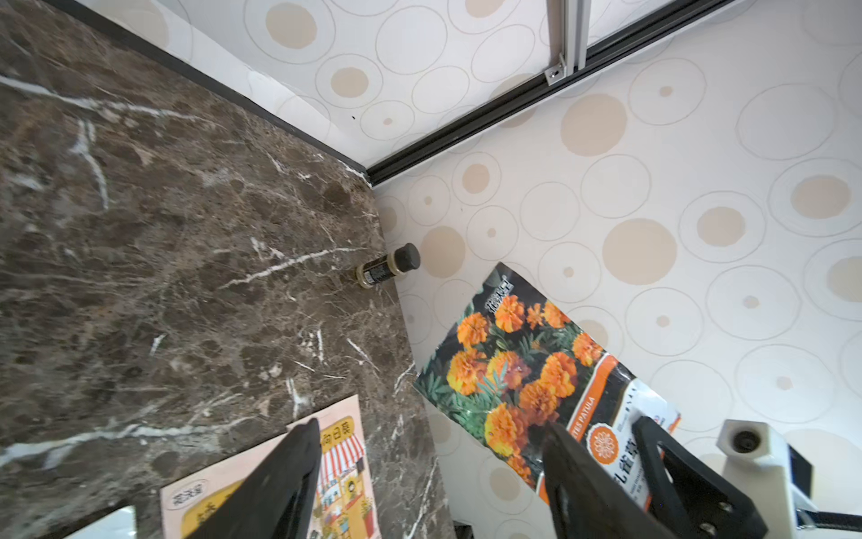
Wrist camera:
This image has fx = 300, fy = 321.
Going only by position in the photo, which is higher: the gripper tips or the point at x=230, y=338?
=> The point at x=230, y=338 is higher in the photo.
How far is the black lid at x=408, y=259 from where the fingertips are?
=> About 37 cm.
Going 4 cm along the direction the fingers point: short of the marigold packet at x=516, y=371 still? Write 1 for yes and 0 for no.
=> 1
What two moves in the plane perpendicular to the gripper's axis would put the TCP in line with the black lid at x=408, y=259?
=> The in-plane displacement from the gripper axis to the black lid at x=408, y=259 amounts to 3 cm to the left and 11 cm down.
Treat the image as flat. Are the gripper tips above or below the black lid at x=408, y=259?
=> The gripper tips appear below the black lid at x=408, y=259 in the image.
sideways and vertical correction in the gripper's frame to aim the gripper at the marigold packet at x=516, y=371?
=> The gripper should go 7 cm to the right and 8 cm down.
